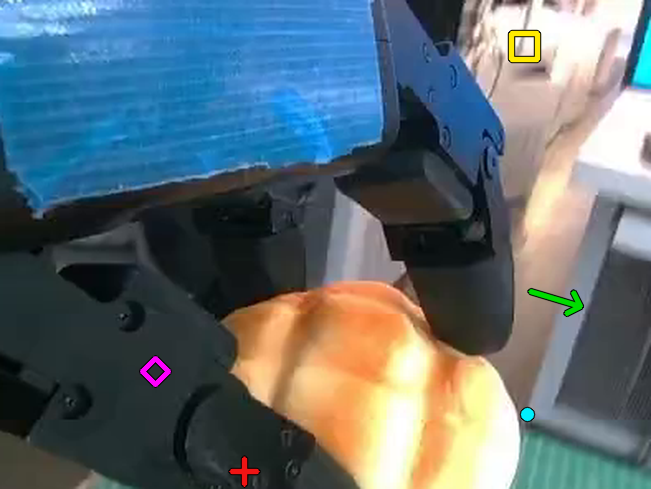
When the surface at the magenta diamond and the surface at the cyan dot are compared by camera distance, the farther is the surface at the cyan dot.
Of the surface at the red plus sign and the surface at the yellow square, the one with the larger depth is the surface at the yellow square.
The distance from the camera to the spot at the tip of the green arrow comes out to 1.41 meters.
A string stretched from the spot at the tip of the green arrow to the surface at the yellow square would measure 1.93 meters.
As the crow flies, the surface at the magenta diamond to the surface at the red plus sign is 0.02 meters.
